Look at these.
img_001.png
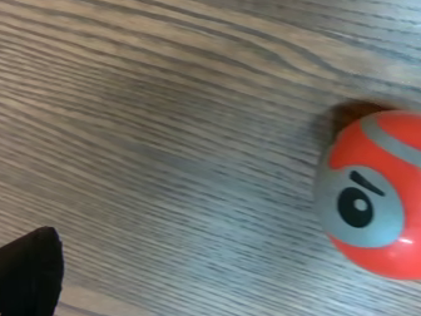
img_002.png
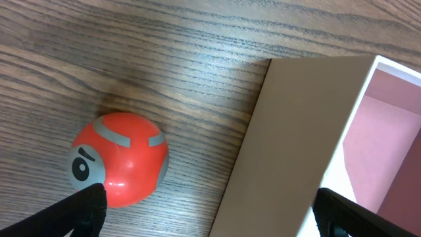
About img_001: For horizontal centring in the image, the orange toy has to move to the left.
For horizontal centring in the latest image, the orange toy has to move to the right.
